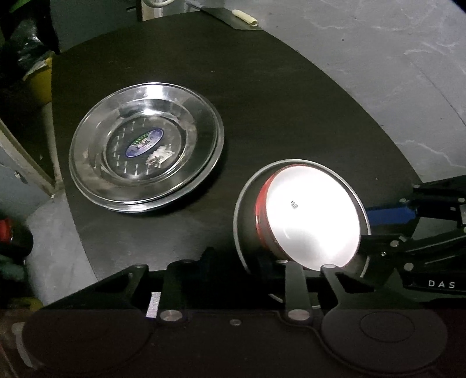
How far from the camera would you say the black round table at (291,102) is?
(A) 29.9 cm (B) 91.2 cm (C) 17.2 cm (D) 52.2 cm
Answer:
A
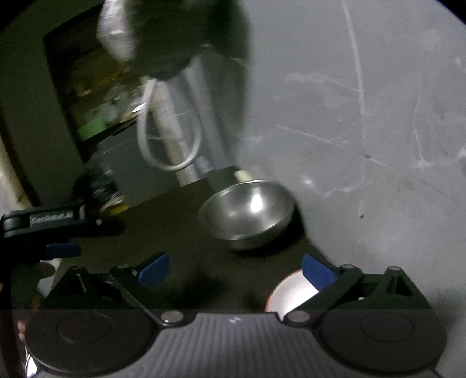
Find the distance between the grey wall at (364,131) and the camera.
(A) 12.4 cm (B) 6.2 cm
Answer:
A
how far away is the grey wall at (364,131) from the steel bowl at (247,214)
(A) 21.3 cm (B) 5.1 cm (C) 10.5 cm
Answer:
A
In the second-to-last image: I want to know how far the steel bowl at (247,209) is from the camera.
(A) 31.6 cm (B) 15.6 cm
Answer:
B
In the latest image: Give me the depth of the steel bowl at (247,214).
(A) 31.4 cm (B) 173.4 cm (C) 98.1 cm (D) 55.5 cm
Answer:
A
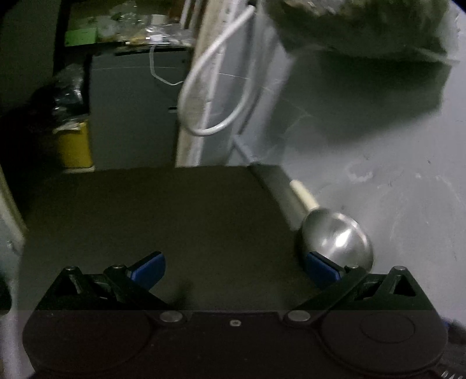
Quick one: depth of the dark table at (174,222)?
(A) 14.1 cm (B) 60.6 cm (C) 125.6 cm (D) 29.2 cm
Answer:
D
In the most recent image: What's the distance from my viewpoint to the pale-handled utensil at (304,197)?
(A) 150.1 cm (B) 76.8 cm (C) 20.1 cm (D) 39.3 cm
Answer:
D
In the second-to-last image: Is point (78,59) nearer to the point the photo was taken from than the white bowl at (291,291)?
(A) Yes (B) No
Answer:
B
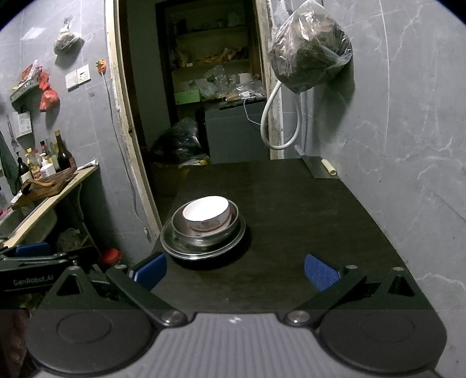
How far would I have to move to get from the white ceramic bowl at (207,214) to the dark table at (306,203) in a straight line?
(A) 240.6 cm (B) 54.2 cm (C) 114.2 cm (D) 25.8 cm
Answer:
D
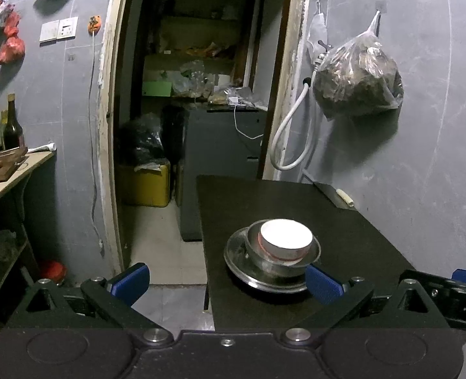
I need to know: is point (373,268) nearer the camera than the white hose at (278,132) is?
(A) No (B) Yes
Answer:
B
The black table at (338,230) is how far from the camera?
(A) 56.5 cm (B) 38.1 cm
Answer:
A
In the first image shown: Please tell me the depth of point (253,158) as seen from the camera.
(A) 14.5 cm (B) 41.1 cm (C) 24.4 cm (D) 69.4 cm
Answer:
C
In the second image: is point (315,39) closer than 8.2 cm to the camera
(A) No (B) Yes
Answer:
A
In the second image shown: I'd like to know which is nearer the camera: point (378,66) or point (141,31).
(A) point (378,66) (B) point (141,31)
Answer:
A
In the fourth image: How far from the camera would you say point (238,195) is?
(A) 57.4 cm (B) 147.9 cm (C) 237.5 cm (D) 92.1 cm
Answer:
A
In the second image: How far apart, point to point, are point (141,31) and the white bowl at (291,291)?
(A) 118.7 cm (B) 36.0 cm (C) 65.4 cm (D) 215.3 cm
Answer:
B
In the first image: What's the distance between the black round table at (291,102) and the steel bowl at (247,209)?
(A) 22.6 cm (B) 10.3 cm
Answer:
A
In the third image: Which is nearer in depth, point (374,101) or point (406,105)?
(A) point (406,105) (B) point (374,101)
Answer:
A
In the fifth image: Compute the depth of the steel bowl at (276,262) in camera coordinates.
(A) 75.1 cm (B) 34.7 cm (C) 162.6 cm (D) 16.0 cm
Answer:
B
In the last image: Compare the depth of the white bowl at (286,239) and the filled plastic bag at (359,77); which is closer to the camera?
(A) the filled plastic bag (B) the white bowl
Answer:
B
